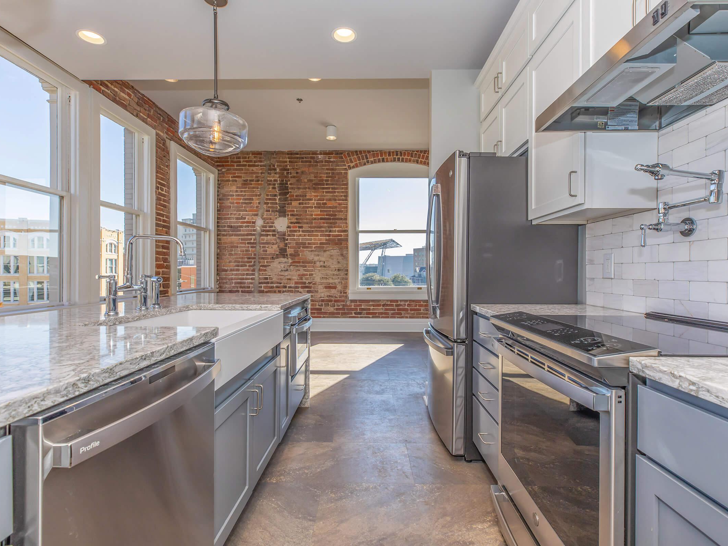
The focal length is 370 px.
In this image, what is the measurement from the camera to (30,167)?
8.83 ft

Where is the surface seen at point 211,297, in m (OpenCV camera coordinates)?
(-1.04, 0.17, 2.56)

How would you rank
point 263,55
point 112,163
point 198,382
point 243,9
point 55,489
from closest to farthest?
1. point 55,489
2. point 198,382
3. point 243,9
4. point 263,55
5. point 112,163

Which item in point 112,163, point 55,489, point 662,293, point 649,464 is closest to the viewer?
point 55,489

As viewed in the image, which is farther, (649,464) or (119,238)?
(119,238)

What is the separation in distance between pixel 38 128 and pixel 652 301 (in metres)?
4.02

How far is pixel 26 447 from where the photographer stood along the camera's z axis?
593 mm

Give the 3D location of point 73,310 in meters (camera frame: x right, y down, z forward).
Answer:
(-1.46, 0.19, 1.91)

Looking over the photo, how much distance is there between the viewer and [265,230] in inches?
234

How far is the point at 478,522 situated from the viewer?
1537 mm

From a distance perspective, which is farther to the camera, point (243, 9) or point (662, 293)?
point (243, 9)

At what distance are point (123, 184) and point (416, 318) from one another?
13.8 ft

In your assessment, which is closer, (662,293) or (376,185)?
(662,293)

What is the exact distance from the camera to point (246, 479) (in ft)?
5.09

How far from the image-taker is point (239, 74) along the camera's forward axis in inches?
113

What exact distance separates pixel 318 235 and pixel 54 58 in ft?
12.0

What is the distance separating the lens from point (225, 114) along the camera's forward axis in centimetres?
197

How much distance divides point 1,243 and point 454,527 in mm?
3186

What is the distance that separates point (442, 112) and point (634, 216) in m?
1.68

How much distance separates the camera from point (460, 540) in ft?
4.74

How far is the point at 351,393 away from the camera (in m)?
3.09

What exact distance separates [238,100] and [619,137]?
3.83 metres

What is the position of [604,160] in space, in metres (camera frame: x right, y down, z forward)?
(1.01, -0.47, 1.50)
